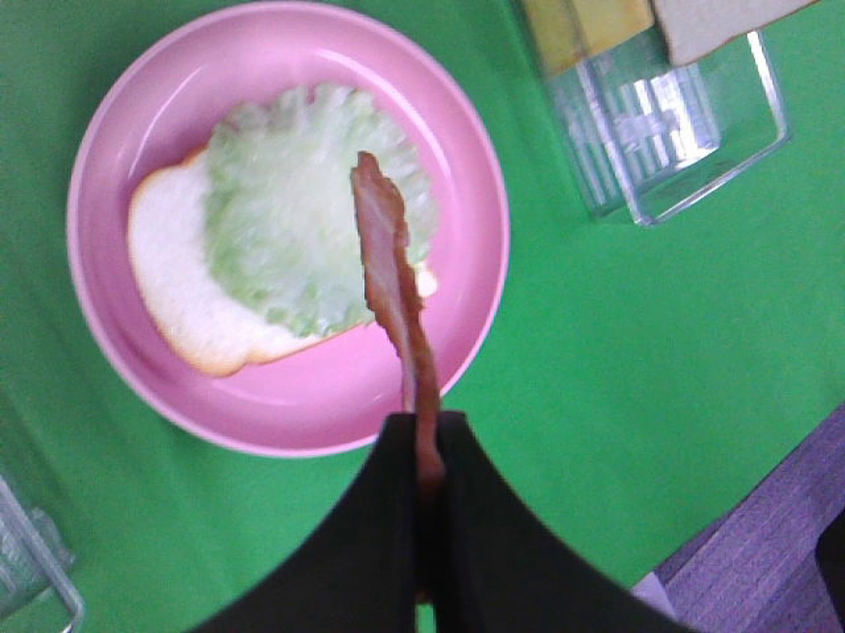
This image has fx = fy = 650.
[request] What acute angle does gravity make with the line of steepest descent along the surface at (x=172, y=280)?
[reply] 89°
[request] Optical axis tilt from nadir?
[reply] 25°
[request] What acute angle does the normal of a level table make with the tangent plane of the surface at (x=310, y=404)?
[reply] 61°
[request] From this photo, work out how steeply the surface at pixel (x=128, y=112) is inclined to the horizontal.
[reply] 57°
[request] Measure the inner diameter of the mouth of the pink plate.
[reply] 20.2 centimetres
